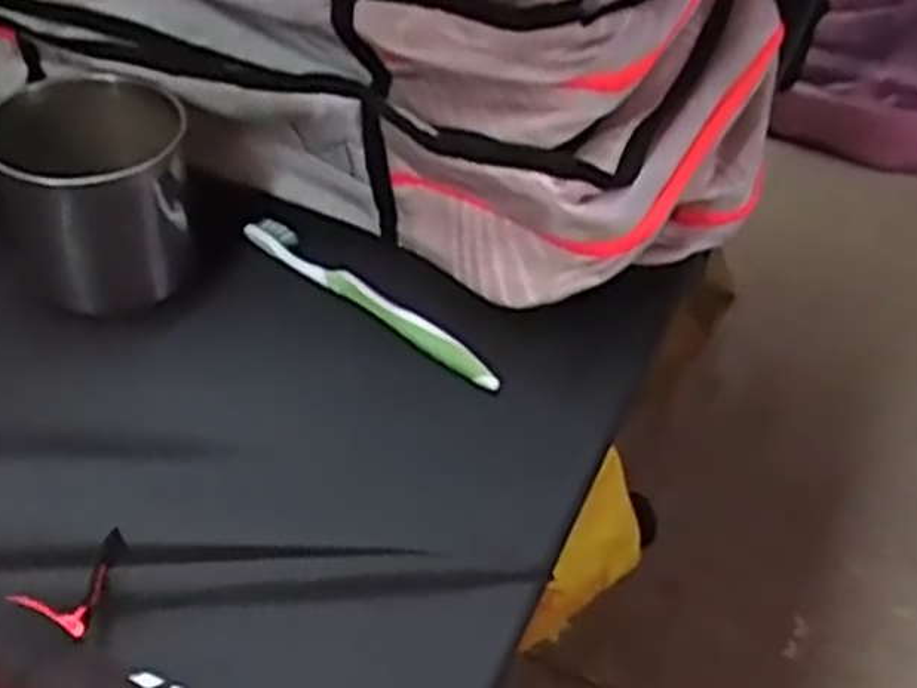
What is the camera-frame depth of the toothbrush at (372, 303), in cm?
58.6
